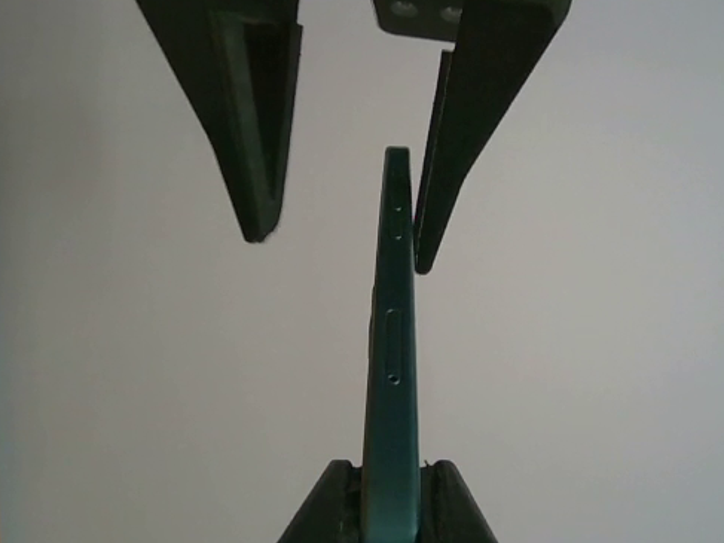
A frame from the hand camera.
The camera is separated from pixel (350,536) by 7.1 cm.
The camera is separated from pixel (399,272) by 11.6 cm.
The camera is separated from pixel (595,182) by 55.6 cm.
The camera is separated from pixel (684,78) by 55.1 cm.
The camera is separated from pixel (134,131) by 52.5 cm.
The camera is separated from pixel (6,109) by 51.3 cm.
